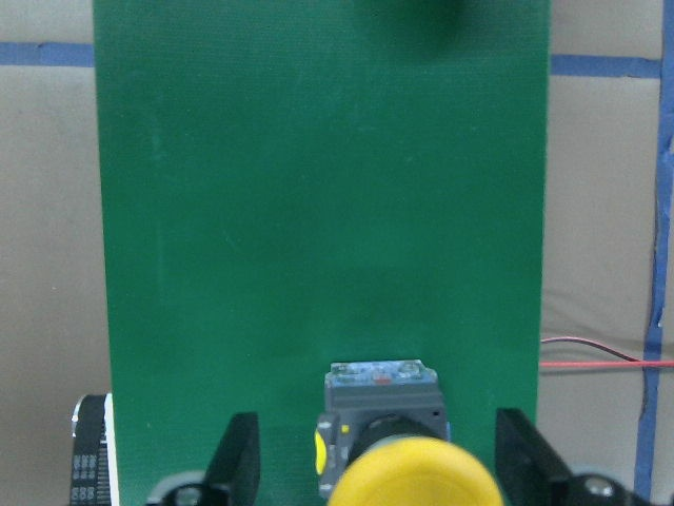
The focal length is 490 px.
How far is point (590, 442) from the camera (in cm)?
26.0
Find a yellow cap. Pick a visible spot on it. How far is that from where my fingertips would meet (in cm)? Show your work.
Where the fingertips would meet: at (375, 429), depth ≈ 16.0 cm
Yellow cap: at (422, 471), depth ≈ 13.0 cm
Ahead = object depth − fingertip depth = 13.0 − 16.0 = -3.0 cm
Right of the fingertips ≈ 1.0 cm
Down from the fingertips ≈ 0.0 cm
Straight-line distance = √(ahead² + right² + down²) = √((-3.0)² + 1.0² + 0.0²) = 3.2 cm
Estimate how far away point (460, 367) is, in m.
0.173
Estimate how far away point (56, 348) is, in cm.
23.5
